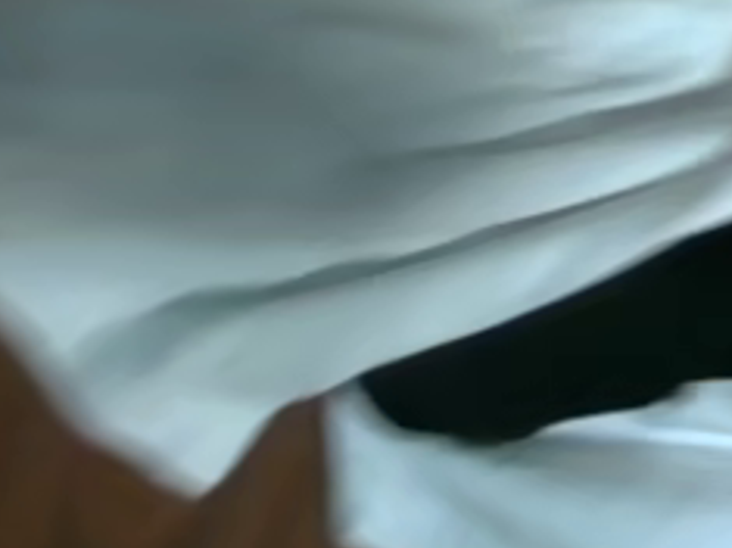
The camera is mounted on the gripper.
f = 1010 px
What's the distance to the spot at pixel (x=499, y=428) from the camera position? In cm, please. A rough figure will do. The camera is 22 cm from the spot at pixel (x=499, y=428).
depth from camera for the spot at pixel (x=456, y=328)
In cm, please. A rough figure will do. It's roughly 21 cm from the lens.
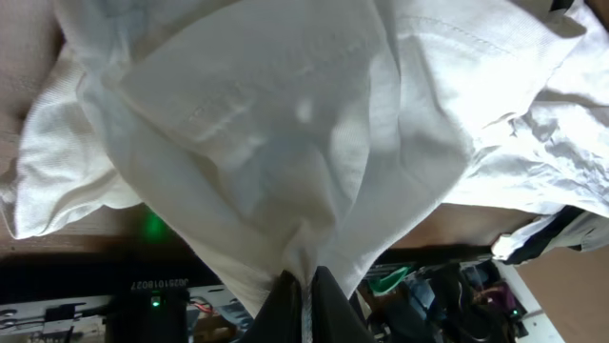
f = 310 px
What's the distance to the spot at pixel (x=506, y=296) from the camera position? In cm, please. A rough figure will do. The camera is 246 cm from the spot at pixel (x=506, y=296).
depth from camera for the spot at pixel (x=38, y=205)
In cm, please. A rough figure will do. It's roughly 11 cm from the lens.
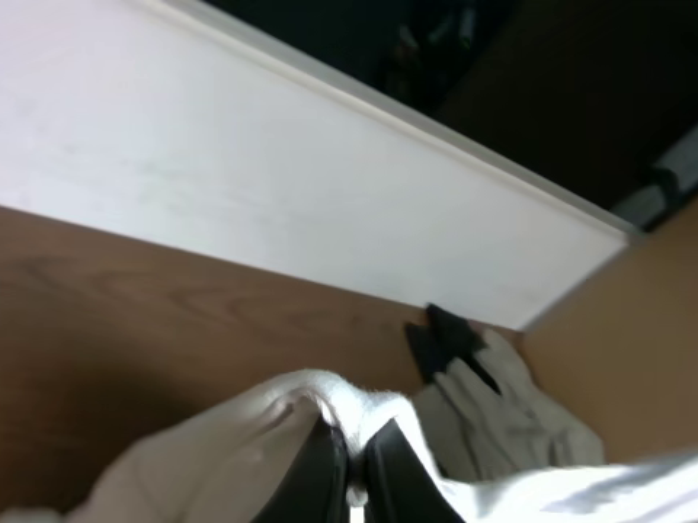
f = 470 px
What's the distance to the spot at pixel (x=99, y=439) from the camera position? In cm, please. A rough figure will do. The camera is 54 cm from the spot at pixel (x=99, y=439).
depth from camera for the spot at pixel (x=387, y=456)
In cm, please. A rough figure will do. It's roughly 7 cm from the lens.
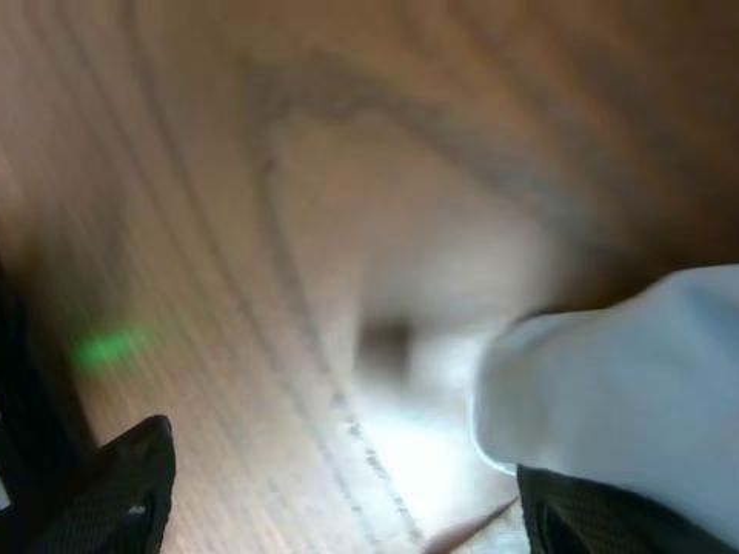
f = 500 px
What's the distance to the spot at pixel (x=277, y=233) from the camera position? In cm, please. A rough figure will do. The camera is 13 cm from the spot at pixel (x=277, y=233).
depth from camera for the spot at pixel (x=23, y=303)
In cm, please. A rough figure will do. It's roughly 21 cm from the lens.
